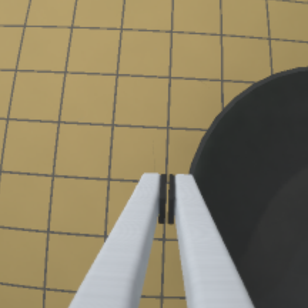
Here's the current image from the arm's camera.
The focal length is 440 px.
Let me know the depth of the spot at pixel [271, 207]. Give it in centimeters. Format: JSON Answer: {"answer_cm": 30.2}
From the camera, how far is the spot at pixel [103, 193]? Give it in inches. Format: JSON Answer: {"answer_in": 12.1}
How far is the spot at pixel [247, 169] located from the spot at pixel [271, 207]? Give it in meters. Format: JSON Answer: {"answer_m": 0.033}
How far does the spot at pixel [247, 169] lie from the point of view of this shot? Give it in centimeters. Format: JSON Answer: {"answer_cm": 30.2}
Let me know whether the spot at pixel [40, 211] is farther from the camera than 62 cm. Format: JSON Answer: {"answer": false}
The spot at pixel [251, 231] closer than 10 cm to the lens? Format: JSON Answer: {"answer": false}
